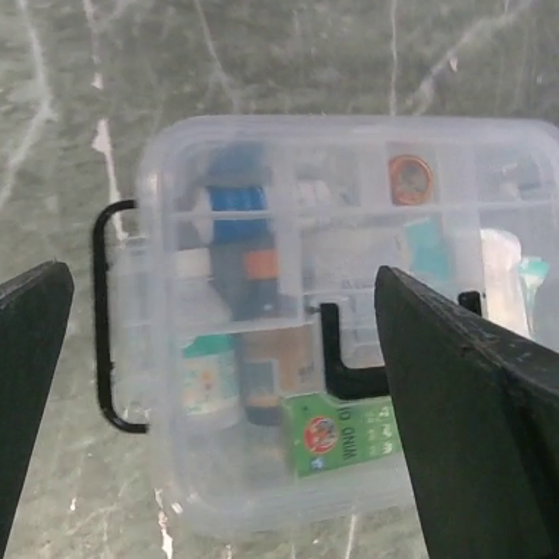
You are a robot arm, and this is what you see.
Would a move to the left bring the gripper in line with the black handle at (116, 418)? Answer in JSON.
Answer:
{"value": true}
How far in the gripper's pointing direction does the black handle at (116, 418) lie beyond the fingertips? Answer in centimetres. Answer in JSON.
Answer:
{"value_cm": 4.0}
